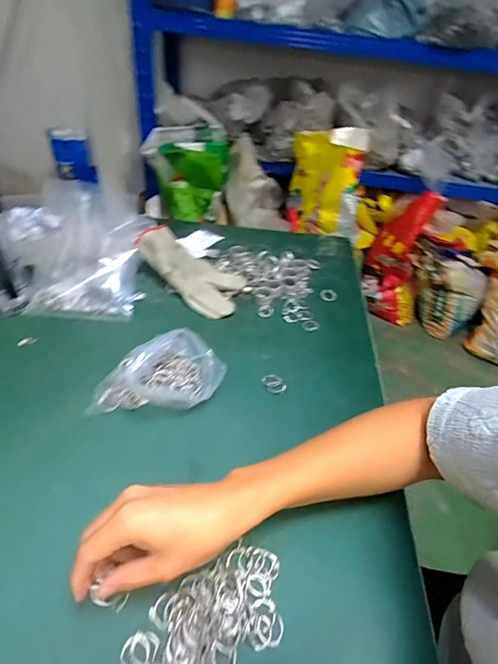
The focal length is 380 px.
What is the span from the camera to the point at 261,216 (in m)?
1.510

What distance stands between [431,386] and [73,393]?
1.376 m

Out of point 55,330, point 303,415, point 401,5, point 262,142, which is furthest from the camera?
point 262,142

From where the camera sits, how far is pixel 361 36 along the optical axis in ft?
4.428

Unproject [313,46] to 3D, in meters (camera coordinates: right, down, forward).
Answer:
(0.231, -1.018, 1.355)

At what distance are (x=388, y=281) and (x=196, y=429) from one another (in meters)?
1.479

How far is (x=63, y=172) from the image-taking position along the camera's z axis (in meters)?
1.768

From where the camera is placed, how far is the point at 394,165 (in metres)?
1.652

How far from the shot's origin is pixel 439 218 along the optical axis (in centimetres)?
173.0

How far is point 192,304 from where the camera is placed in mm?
572

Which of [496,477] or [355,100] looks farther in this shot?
[355,100]

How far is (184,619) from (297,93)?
170.0 centimetres

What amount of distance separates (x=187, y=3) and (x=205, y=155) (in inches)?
18.58

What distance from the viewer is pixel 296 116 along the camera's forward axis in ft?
5.076

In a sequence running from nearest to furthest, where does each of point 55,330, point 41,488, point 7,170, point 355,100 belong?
point 41,488 → point 55,330 → point 355,100 → point 7,170

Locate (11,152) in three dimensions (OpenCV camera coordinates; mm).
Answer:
(-1449, -1092, 2317)

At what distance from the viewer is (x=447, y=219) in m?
1.743

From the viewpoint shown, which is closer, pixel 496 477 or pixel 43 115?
pixel 496 477

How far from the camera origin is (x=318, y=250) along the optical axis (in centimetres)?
73.2

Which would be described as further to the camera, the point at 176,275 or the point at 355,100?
the point at 355,100

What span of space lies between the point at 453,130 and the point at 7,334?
183.4 cm

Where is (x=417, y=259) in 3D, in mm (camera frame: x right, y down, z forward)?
(742, -319, 1675)

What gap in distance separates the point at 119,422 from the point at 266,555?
202mm
